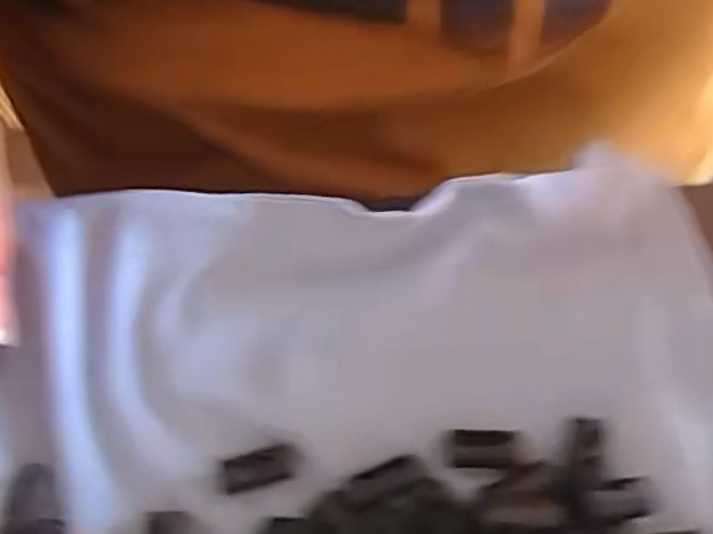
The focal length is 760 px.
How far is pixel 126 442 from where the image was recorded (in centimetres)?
19.0

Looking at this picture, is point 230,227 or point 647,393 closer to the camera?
point 647,393

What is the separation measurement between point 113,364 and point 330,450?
0.200 ft

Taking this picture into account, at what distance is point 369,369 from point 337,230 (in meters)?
0.04

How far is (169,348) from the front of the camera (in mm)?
198

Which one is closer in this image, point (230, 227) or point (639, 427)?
point (639, 427)

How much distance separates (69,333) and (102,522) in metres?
0.05

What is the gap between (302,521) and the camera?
0.582ft

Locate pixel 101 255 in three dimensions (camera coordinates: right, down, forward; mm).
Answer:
(-69, -3, 208)

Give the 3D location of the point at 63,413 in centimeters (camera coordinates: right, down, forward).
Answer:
(-7.3, 3.7, 19.2)

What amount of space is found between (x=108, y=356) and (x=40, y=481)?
3.3 cm

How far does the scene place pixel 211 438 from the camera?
0.619ft

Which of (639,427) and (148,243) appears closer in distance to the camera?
(639,427)

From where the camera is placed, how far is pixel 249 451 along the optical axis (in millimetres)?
186

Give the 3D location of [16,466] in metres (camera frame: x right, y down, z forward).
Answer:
(-0.083, 0.049, 0.189)

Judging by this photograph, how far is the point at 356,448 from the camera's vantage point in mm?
184

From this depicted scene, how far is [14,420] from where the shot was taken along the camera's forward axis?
193 mm

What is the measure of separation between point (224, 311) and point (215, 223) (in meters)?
0.03

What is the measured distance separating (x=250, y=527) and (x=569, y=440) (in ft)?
0.26

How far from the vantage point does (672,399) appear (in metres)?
0.18

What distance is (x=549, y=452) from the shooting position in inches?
6.99
